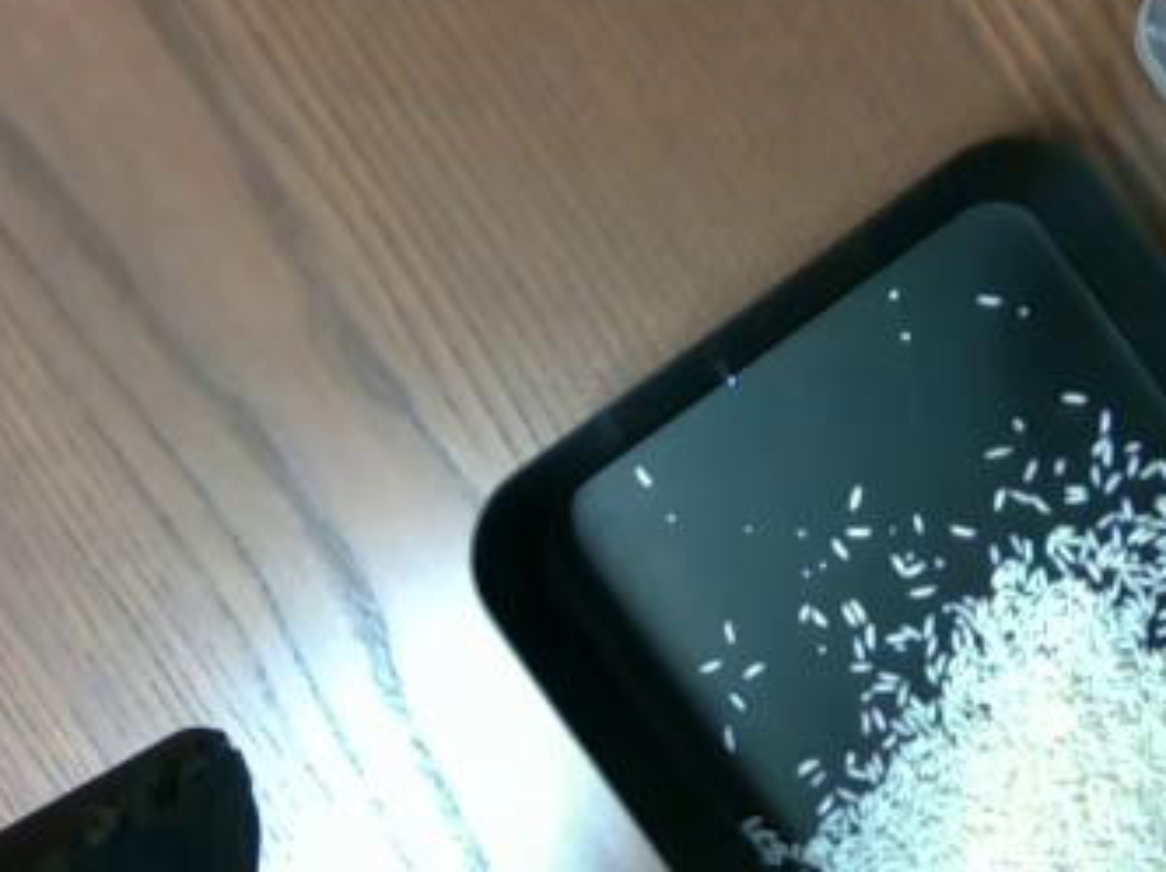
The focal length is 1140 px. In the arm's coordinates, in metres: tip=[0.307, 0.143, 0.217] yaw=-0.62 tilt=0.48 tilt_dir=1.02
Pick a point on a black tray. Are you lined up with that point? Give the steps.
Black tray: pixel (856, 386)
Where the gripper would land: (773, 525)
Gap right in the picture ≈ 0.024 m
Gap up in the picture ≈ 0.039 m
Picture right, in the arm's axes = (cos(yaw), sin(yaw)) = (cos(-0.62), sin(-0.62)) = (0.814, -0.581)
Picture up, in the arm's axes = (-sin(yaw), cos(yaw)) = (0.581, 0.814)
Move = gap right × picture right + gap up × picture up = 0.024 × (0.814, -0.581) + 0.039 × (0.581, 0.814) = (0.042, 0.018) m
New position = tip + move = (0.307, 0.143) + (0.042, 0.018) = (0.349, 0.161) m
Length of the move = √(0.042² + 0.018²) = 0.046 m
Lined up (within 0.02 m)? 0.046 ≥ 0.02, so no
